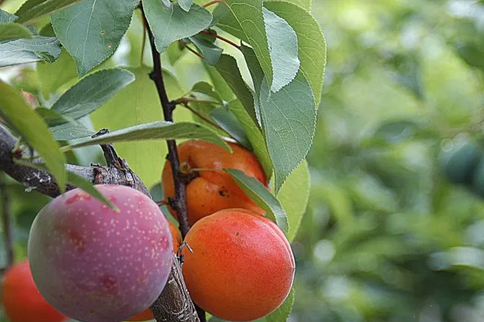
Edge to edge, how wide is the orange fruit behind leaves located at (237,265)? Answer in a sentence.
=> For the orange fruit behind leaves located at (237,265), the width is 45 mm.
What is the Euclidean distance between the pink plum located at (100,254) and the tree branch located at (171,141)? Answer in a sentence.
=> distance from the pink plum located at (100,254) to the tree branch located at (171,141) is roughly 96 mm
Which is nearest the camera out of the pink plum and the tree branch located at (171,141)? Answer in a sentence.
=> Of the two, the pink plum and the tree branch located at (171,141), the one nearest the camera is the pink plum.
